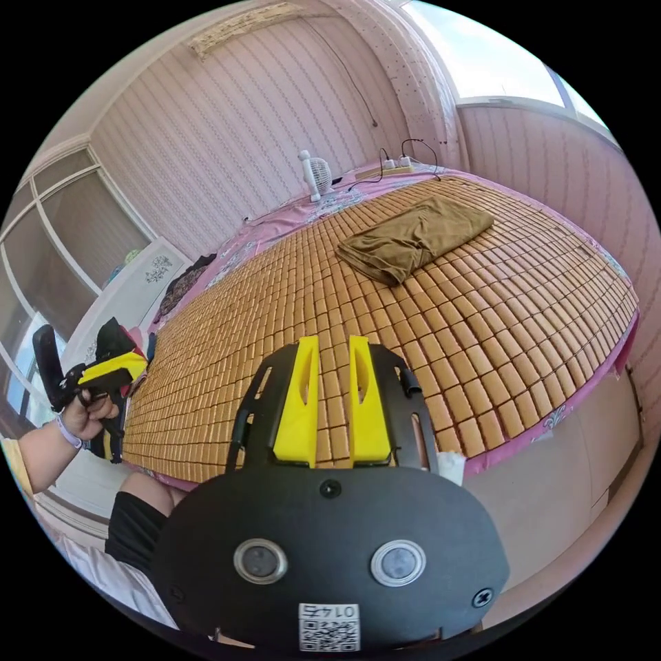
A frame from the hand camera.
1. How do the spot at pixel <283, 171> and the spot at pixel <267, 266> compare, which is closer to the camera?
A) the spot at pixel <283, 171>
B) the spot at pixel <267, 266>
B
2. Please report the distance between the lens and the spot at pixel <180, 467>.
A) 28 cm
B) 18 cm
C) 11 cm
A
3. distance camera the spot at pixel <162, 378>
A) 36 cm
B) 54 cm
B
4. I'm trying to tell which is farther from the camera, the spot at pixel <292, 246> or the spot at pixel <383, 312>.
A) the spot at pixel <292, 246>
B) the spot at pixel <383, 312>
A
